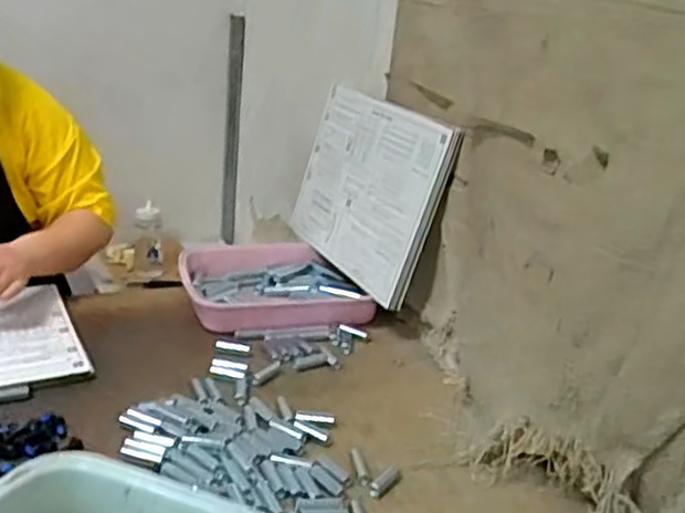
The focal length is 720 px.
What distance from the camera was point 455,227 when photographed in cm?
107.4

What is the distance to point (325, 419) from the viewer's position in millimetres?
912

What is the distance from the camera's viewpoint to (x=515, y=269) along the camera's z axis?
87.3 cm

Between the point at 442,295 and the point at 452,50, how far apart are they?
1.212 ft

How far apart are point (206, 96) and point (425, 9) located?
1178mm

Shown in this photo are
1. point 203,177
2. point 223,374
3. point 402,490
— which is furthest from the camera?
point 203,177

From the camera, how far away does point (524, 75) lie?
85.3cm

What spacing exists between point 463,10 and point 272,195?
1040 mm

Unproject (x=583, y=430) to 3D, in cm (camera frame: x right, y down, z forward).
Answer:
(26.0, 18.8, 77.8)

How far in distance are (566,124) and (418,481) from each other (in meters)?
0.432

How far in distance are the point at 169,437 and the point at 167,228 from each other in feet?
4.872

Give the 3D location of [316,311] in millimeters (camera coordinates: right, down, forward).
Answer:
(-41, 87, 1152)

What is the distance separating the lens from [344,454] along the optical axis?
0.851m

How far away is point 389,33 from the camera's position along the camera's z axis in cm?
124.9

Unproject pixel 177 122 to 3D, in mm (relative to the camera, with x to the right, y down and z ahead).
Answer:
(-505, -410, 2207)

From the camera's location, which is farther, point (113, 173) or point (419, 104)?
point (113, 173)

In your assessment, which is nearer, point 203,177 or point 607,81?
point 607,81

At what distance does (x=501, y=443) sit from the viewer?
0.854m

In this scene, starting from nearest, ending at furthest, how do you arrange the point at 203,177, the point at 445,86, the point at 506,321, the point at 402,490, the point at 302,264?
the point at 402,490
the point at 506,321
the point at 445,86
the point at 302,264
the point at 203,177

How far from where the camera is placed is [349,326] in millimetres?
1157

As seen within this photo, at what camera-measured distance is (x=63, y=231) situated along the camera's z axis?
1135 mm

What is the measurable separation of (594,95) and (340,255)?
23.70 inches

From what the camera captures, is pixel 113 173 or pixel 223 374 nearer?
pixel 223 374
